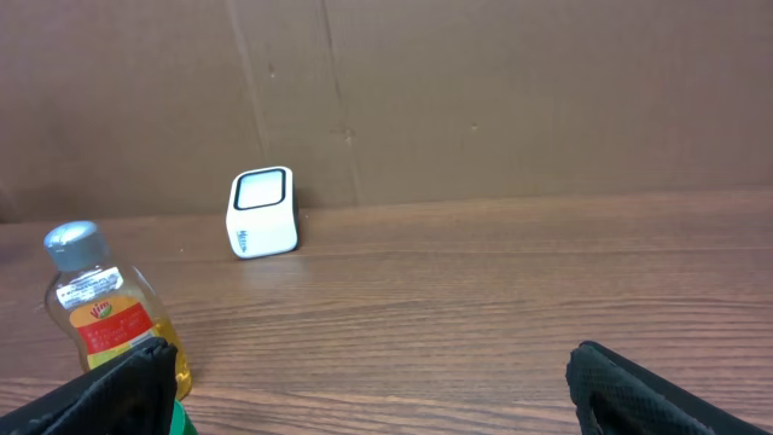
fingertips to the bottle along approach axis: 15.1 cm.
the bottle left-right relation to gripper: Left.
